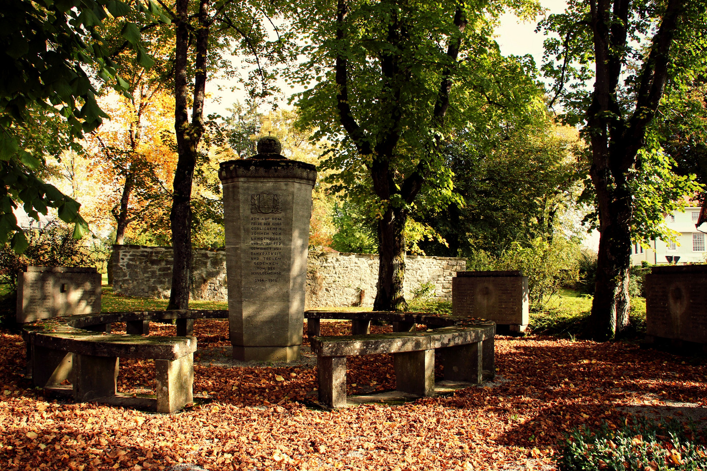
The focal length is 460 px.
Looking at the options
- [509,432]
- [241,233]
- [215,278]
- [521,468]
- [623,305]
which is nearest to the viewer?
[521,468]

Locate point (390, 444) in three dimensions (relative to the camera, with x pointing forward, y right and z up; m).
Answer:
(3.30, 0.27, -1.49)

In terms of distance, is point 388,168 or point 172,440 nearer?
point 172,440

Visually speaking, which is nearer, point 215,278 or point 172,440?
point 172,440

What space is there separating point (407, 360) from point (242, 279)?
8.54ft

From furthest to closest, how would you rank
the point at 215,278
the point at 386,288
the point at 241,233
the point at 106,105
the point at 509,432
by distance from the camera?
1. the point at 106,105
2. the point at 215,278
3. the point at 386,288
4. the point at 241,233
5. the point at 509,432

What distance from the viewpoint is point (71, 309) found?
852cm

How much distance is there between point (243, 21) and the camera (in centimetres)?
1323

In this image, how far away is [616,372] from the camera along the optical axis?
19.8 feet

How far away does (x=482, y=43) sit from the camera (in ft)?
38.6

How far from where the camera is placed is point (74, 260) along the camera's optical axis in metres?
10.4

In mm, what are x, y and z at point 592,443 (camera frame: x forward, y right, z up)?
(2670, 1373, -1197)

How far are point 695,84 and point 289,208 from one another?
1562 cm

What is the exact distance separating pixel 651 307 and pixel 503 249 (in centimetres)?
1320

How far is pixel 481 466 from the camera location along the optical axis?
2.98 metres

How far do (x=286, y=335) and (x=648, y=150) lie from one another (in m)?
8.30

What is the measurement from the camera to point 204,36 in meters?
11.4

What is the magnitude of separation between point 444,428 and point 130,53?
15702 mm

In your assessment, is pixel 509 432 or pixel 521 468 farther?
pixel 509 432

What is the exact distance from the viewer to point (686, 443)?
266 cm

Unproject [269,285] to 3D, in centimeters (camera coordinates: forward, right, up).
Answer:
(621, -113, -68)

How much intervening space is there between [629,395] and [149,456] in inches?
180

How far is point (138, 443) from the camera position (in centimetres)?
315
